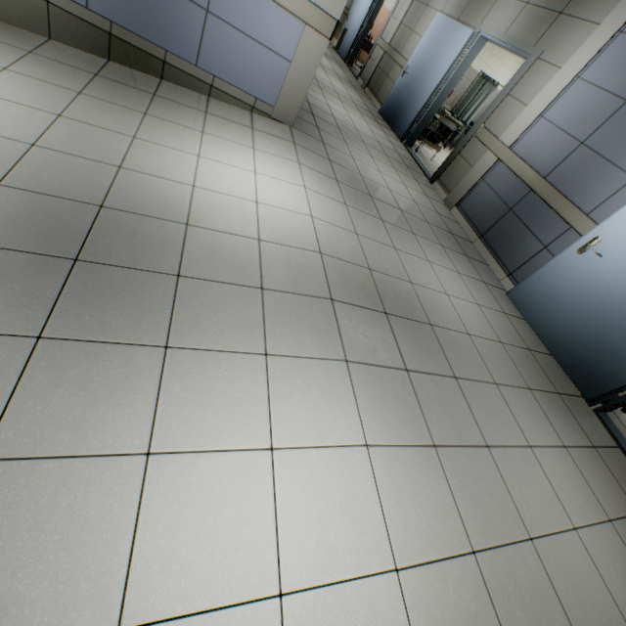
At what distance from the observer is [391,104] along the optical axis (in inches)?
285

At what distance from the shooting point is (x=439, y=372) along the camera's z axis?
2.31 meters

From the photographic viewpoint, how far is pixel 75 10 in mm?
2990

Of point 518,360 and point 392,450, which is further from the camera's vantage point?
point 518,360

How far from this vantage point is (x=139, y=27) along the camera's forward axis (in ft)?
10.4

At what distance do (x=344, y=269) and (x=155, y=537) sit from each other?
2023mm

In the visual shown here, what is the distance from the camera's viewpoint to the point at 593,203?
353cm

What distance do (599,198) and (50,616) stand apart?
5198 millimetres

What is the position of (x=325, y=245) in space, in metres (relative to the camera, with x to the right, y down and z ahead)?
(0.10, -0.57, 2.64)

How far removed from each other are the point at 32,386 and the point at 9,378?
0.30ft

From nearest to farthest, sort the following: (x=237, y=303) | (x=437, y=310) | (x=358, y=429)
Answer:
(x=358, y=429), (x=237, y=303), (x=437, y=310)

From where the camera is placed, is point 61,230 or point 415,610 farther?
point 61,230

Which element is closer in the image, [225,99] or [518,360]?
[518,360]

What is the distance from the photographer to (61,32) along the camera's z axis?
10.1 feet

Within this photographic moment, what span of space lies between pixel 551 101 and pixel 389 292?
393 cm

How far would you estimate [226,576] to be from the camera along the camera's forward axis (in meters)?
1.10

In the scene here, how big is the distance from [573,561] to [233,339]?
233 cm

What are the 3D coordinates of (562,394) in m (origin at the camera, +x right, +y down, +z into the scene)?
(2.46, 0.80, 3.08)

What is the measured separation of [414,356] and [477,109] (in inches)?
392

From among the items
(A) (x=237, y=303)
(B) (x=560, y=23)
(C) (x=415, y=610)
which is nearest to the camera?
(C) (x=415, y=610)

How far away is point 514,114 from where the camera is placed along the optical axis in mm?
4633

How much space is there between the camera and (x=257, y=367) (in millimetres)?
1663

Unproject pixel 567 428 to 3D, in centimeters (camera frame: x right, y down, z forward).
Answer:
(221, 100, 271)
